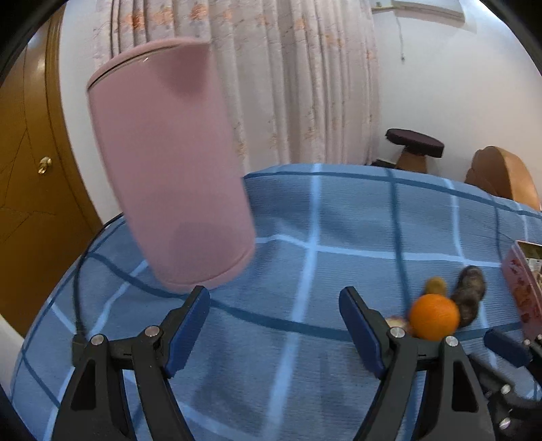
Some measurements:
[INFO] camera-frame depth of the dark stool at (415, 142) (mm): 1406
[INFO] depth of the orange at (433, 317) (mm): 115
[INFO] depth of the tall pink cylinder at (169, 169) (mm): 134
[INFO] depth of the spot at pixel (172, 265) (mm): 181
